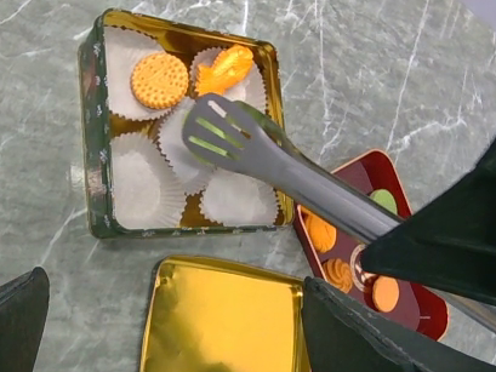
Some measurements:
To be horizontally centred in the photo, the round orange cookie would need to move right.
The translation of the round orange cookie located at (159, 79) that puts it where the gold-rimmed tin located at (91, 116) is, in camera coordinates, is 50 mm to the left, 40 mm down and 34 mm back.
